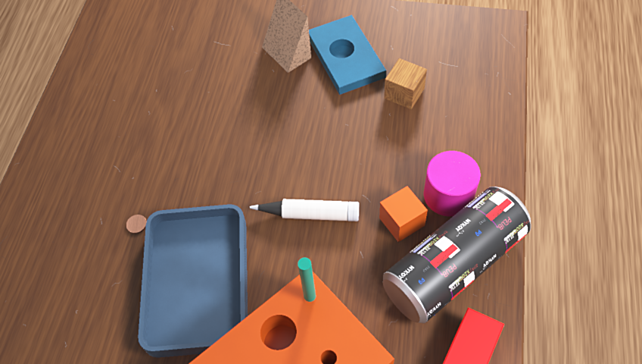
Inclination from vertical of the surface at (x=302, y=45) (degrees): 0°
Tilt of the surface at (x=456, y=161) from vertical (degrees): 90°
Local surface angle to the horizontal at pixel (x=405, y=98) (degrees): 90°
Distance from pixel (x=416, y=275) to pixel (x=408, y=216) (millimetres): 70 millimetres
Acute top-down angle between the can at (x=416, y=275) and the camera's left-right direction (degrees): 40°
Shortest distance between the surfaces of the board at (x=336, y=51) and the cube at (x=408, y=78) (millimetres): 11 millimetres
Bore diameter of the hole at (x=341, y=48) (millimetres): 27 millimetres
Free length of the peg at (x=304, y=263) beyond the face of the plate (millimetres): 63 millimetres
